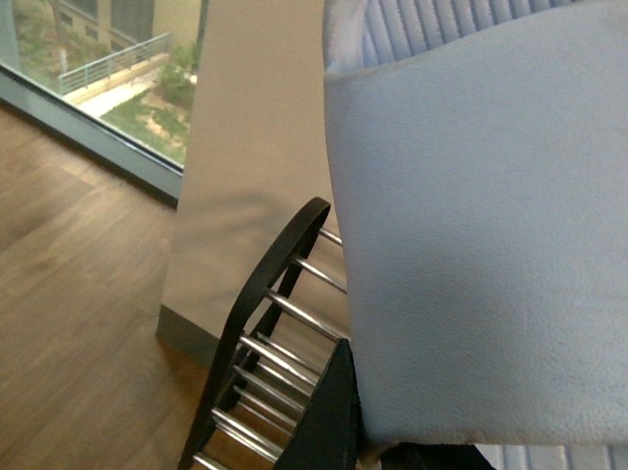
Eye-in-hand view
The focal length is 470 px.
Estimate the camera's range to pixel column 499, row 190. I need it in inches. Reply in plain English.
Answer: From the lens, pixel column 499, row 190 is about 2.9 in away.
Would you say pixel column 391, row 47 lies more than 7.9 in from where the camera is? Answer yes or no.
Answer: no
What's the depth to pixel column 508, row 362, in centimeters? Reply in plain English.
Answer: The estimated depth of pixel column 508, row 362 from the camera is 6.4 cm.
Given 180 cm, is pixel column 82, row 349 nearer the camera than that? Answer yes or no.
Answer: yes
